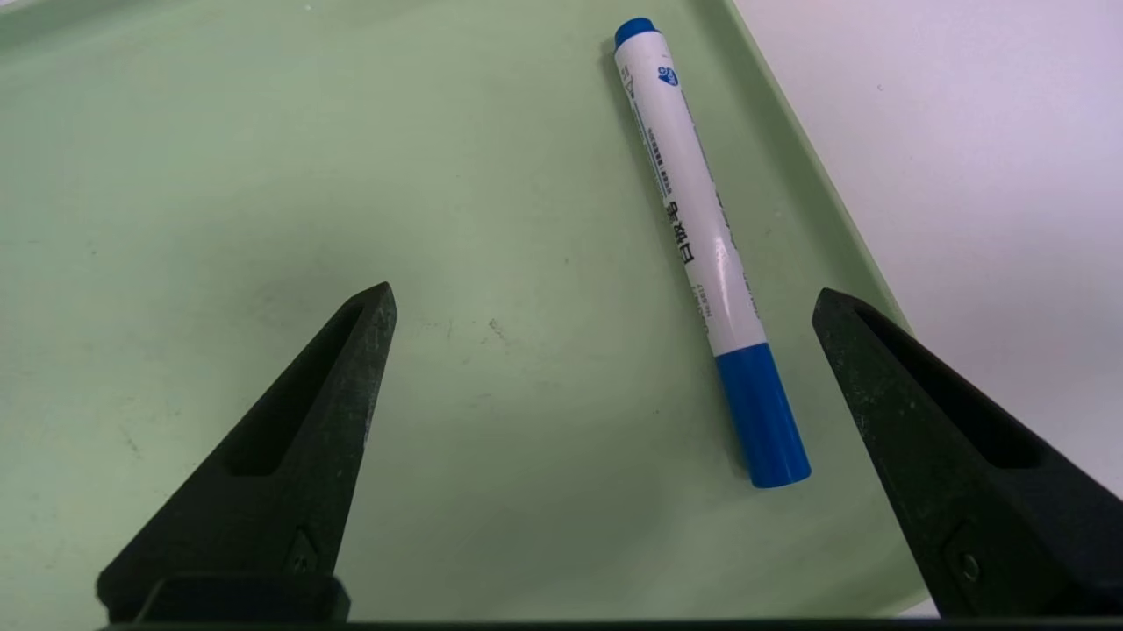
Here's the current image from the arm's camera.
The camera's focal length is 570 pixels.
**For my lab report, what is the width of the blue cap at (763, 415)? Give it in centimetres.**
Close to 1.6 centimetres.

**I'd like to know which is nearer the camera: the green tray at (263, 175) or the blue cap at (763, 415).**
The nearer one is the blue cap.

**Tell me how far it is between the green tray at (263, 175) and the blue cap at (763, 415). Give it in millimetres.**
Somewhere around 169 millimetres.

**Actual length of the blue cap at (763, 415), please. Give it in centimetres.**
Maybe 3.8 centimetres.

